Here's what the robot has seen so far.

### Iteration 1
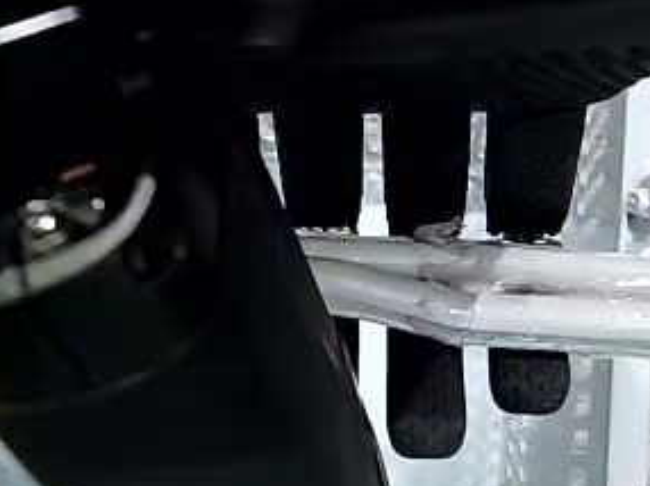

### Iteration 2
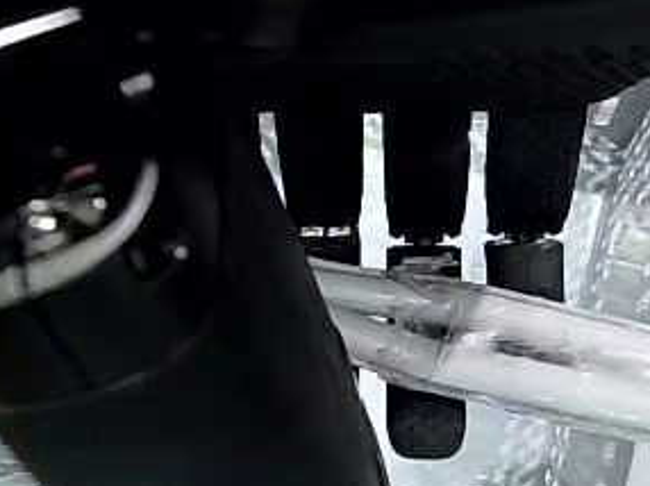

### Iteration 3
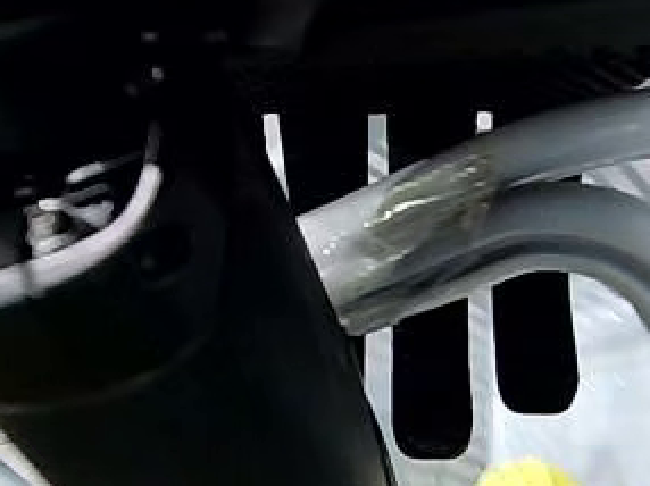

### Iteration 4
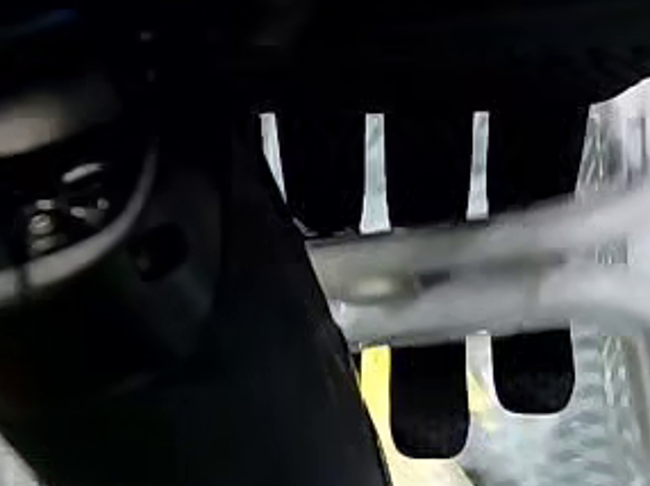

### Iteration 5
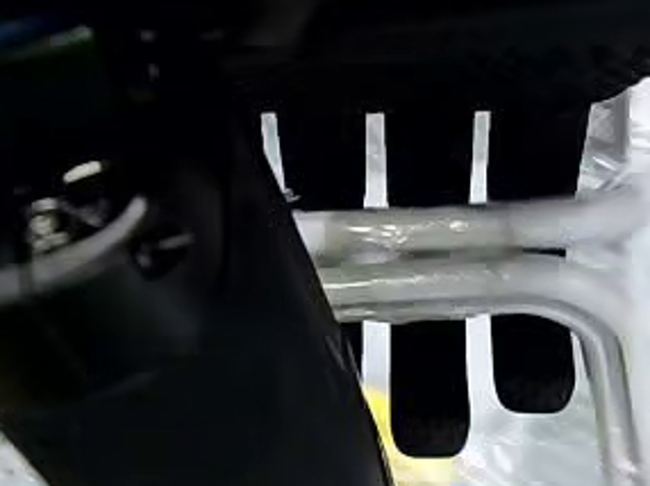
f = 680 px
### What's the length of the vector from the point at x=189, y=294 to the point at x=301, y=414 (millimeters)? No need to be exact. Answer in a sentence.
That's roughly 20 millimetres.

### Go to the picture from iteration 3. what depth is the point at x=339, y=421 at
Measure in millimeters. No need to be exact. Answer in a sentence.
It's 70 millimetres away.

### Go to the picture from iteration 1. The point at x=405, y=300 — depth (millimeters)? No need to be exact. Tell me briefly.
Estimated at 87 millimetres.

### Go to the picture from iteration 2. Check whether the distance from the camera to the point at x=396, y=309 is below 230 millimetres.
yes

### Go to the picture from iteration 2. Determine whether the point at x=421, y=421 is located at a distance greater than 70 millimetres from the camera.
yes

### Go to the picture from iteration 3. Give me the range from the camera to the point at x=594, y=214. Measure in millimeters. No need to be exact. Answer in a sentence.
It's roughly 92 millimetres from the lens.

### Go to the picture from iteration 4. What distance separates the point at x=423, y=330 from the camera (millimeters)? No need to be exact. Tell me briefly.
Roughly 100 millimetres from the viewpoint.

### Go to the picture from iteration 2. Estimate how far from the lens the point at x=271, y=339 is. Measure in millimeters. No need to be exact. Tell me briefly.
Estimated at 60 millimetres.

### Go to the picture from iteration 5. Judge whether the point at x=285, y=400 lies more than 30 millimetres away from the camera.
yes

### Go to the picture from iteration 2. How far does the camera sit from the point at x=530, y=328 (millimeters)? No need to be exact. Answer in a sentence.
I'd estimate 91 millimetres.

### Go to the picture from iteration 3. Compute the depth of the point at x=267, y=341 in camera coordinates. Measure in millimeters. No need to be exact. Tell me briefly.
Maybe 62 millimetres.

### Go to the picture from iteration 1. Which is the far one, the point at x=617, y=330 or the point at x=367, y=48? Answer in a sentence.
I'd go with the point at x=617, y=330.

